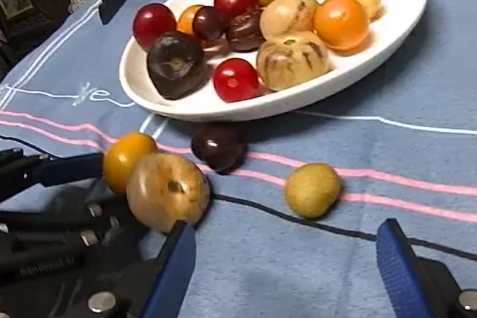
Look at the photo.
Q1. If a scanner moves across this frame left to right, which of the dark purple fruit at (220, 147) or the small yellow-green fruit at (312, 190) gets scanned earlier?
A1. the dark purple fruit

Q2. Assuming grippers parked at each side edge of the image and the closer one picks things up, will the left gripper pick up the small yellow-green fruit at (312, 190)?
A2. no

